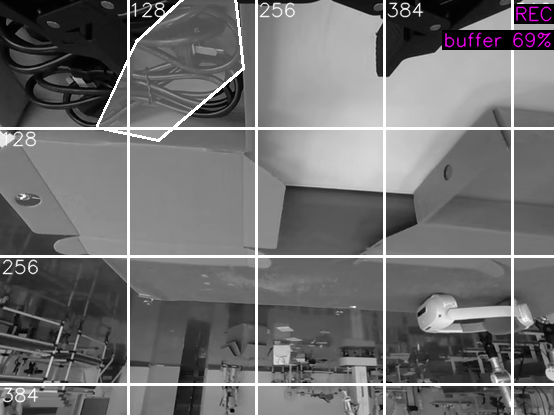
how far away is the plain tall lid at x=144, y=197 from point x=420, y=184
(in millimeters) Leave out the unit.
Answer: 357
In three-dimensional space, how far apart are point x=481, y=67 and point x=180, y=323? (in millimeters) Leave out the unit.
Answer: 4087
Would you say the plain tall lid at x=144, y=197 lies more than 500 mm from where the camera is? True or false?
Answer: false
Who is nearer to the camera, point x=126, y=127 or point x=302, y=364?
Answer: point x=126, y=127
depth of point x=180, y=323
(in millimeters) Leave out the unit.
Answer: 3912
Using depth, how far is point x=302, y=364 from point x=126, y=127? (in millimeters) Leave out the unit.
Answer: 5931
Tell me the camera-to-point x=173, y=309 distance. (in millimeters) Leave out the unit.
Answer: 3516
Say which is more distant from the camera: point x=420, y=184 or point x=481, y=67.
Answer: point x=420, y=184
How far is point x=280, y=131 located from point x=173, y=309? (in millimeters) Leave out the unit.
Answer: 3488
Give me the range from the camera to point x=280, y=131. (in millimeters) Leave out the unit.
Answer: 393
